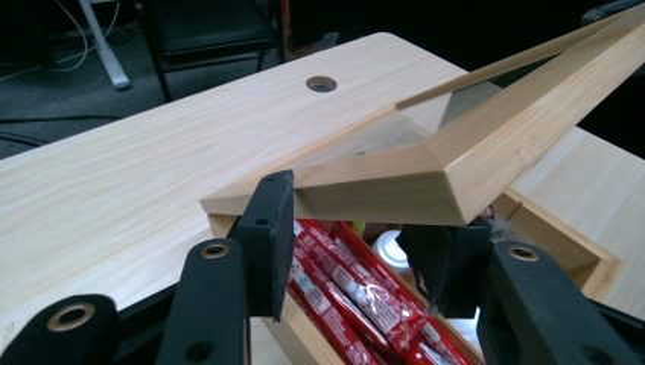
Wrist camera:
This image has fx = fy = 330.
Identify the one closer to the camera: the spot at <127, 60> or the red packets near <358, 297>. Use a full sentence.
Between the spot at <127, 60> and the red packets near <358, 297>, the one that comes first in depth is the red packets near <358, 297>.

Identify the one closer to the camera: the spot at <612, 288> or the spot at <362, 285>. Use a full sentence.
Between the spot at <612, 288> and the spot at <362, 285>, the one that comes first in depth is the spot at <362, 285>.

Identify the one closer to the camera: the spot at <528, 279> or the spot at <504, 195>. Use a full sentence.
Between the spot at <528, 279> and the spot at <504, 195>, the one that comes first in depth is the spot at <528, 279>.

